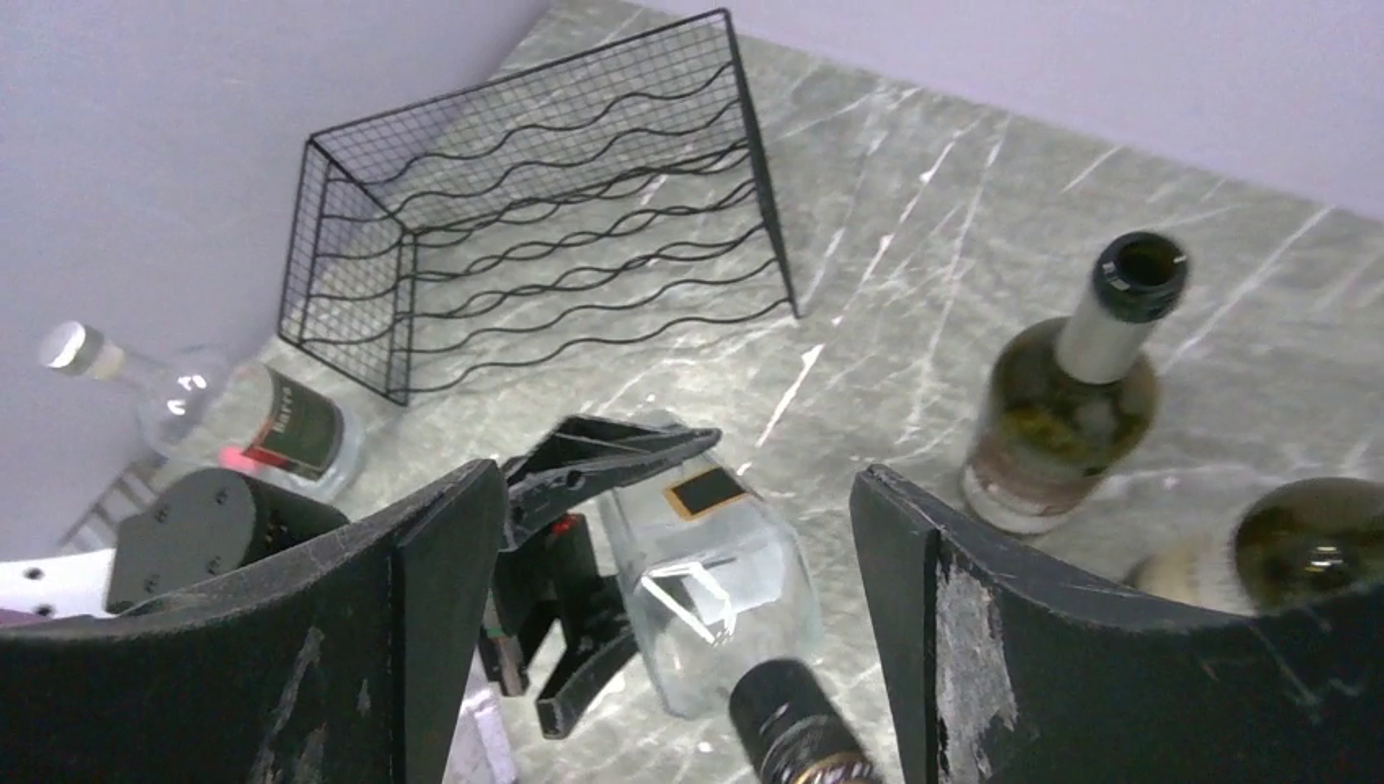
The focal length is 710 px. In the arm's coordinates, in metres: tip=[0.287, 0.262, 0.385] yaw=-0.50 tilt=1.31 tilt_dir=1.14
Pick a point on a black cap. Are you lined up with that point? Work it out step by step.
Black cap: pixel (1141, 270)
Spot straight below the gripper: (829, 643)
Error right in the image ≈ 0.136 m
Error up in the image ≈ 0.093 m
Image right, in the arm's axes = (cos(yaw), sin(yaw)) = (cos(-0.50), sin(-0.50)) = (0.878, -0.479)
Image up, in the arm's axes = (-sin(yaw), cos(yaw)) = (0.479, 0.878)
Move = error right * image right + error up * image up = 0.136 * (0.878, -0.479) + 0.093 * (0.479, 0.878) = (0.164, 0.017) m
Goal = tip + move = (0.287, 0.262) + (0.164, 0.017) = (0.451, 0.279) m
Distance to move = sqrt(0.164^2 + 0.017^2) = 0.165 m
Lined up (within 0.02 m)? 0.165 >= 0.02, so no
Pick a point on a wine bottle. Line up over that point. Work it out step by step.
Wine bottle: pixel (800, 743)
Spot straight below the gripper: (829, 643)
Error right in the image ≈ 0.015 m, after correcting for the viewing angle (in raw pixels, the point is left of the landing spot)
Error up in the image ≈ -0.052 m
Image right, in the arm's axes = (cos(yaw), sin(yaw)) = (cos(-0.50), sin(-0.50)) = (0.878, -0.479)
Image up, in the arm's axes = (-sin(yaw), cos(yaw)) = (0.479, 0.878)
Move = error right * image right + error up * image up = 0.015 * (0.878, -0.479) + (-0.052) * (0.479, 0.878) = (-0.012, -0.053) m
Goal = tip + move = (0.287, 0.262) + (-0.012, -0.053) = (0.275, 0.209) m
Distance to move = sqrt((-0.012)^2 + (-0.053)^2) = 0.054 m
Lined up to begin with (within 0.02 m)? 0.054 >= 0.02, so no
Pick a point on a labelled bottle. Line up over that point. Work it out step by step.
Labelled bottle: pixel (714, 579)
Spot straight below the gripper: (829, 643)
Error right in the image ≈ -0.016 m
Error up in the image ≈ -0.003 m
Image right, in the arm's axes = (cos(yaw), sin(yaw)) = (cos(-0.50), sin(-0.50)) = (0.878, -0.479)
Image up, in the arm's axes = (-sin(yaw), cos(yaw)) = (0.479, 0.878)
Move = error right * image right + error up * image up = -0.016 * (0.878, -0.479) + (-0.003) * (0.479, 0.878) = (-0.015, 0.005) m
Goal = tip + move = (0.287, 0.262) + (-0.015, 0.005) = (0.272, 0.267) m
Distance to move = sqrt((-0.015)^2 + 0.005^2) = 0.016 m
Lined up to begin with (within 0.02 m)? 0.016 < 0.02, so yes
